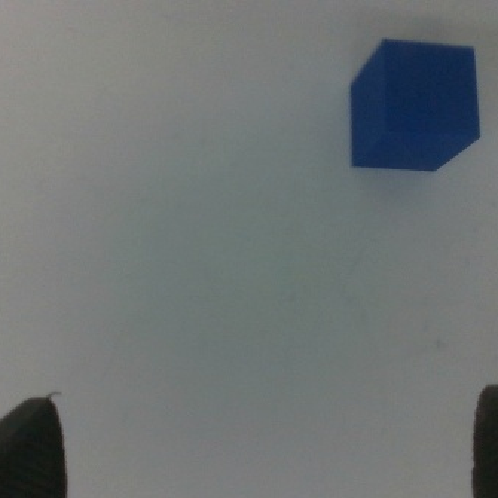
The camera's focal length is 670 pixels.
width across the blue cube @ (x=412, y=103) - 7.0 cm
